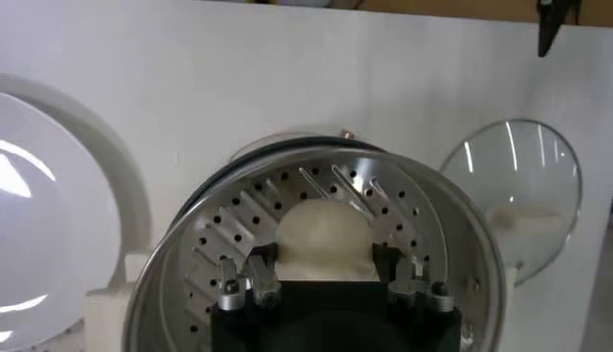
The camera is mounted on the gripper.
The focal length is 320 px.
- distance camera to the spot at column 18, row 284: 39 cm
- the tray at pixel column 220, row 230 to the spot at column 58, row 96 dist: 27 cm
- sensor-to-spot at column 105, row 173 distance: 38 cm
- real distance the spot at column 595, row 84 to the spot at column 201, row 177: 62 cm
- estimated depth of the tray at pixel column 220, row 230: 27 cm
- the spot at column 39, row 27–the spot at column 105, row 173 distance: 17 cm
